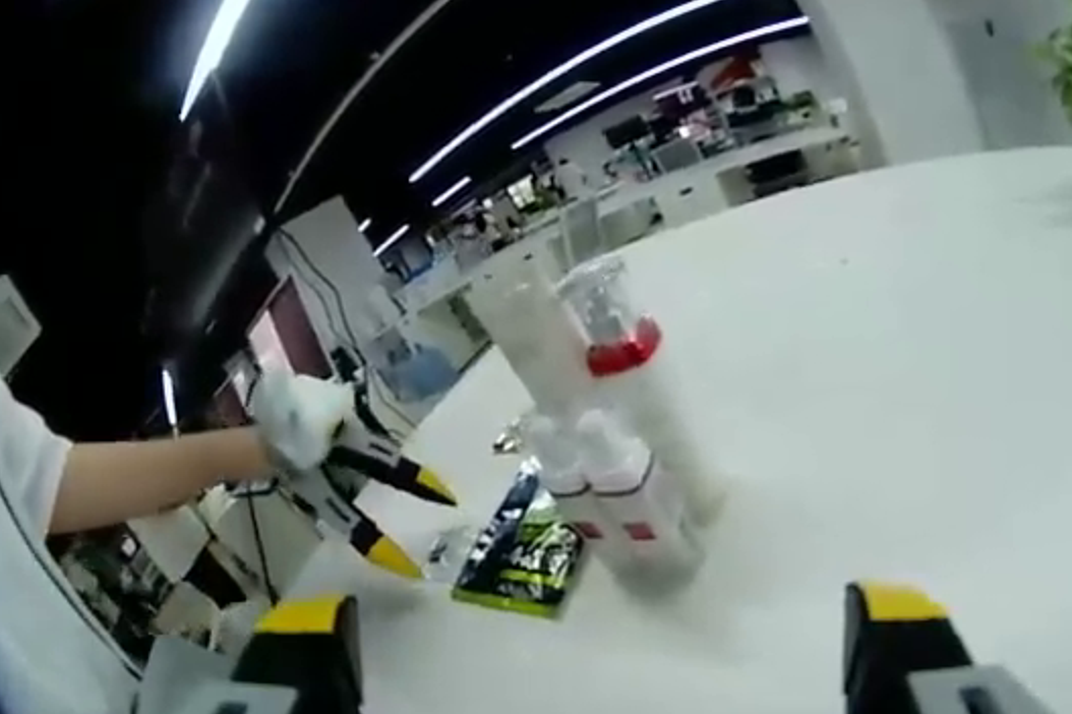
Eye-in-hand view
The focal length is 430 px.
Question: Let me know the depth of the small white bottle at (637,497). (Unit: centimetres) Digits only.
Answer: 20.0

Question: Quick check: width of the small white bottle at (637,497), in centimetres? Digits only.
Answer: 3.6

